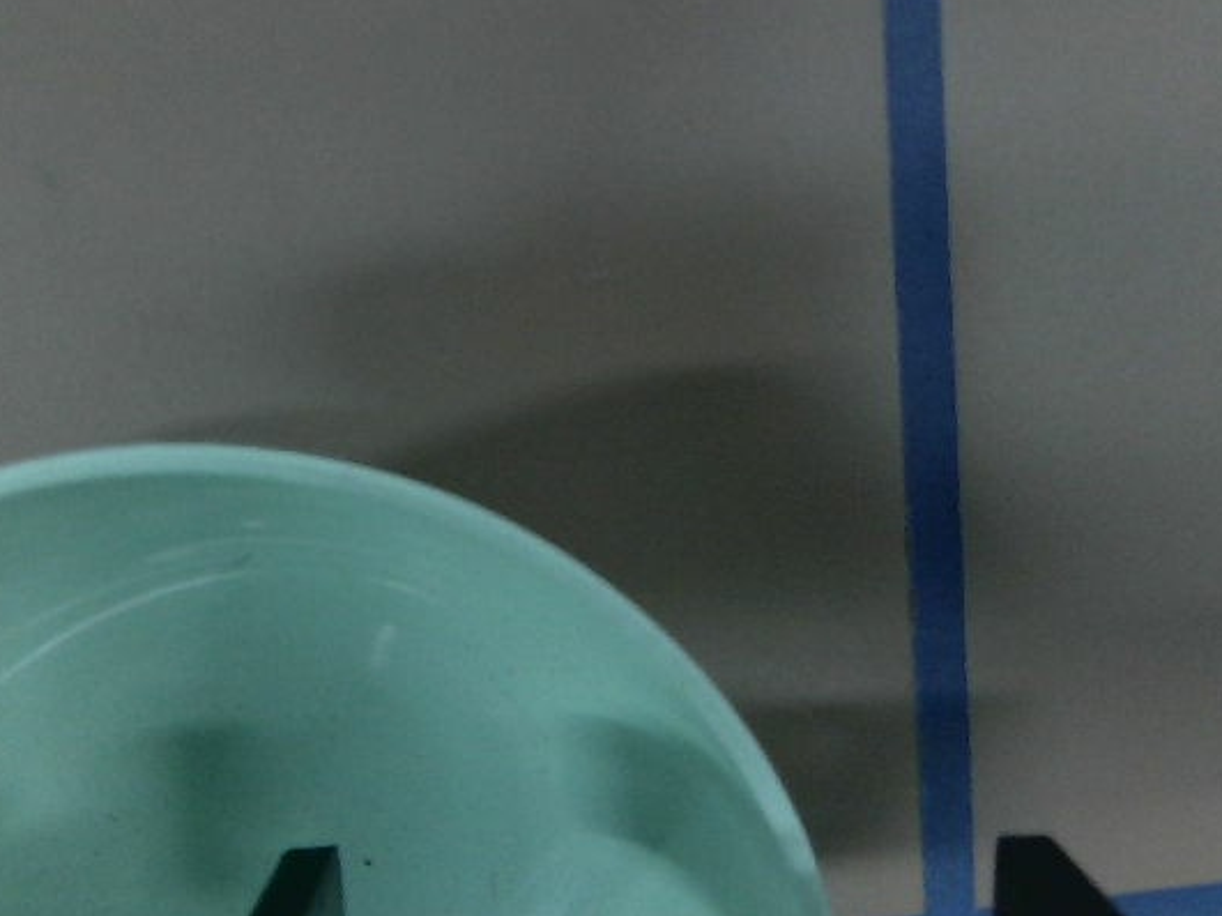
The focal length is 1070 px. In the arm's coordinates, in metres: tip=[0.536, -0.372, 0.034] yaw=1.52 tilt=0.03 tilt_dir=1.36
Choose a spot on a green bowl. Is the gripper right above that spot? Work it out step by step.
Green bowl: pixel (136, 673)
Spot straight below the gripper: (651, 815)
Error right in the picture ≈ -0.085 m
Error up in the picture ≈ 0.026 m
Picture right, in the arm's axes = (cos(yaw), sin(yaw)) = (cos(1.52), sin(1.52)) = (0.051, 0.999)
Picture up, in the arm's axes = (-sin(yaw), cos(yaw)) = (-0.999, 0.051)
Move = error right * picture right + error up * picture up = -0.085 * (0.051, 0.999) + 0.026 * (-0.999, 0.051) = (-0.030, -0.084) m
Goal = tip + move = (0.536, -0.372) + (-0.030, -0.084) = (0.506, -0.456) m
Distance to move = sqrt((-0.030)^2 + (-0.084)^2) = 0.089 m
Lined up (within 0.02 m)? 0.089 >= 0.02, so no
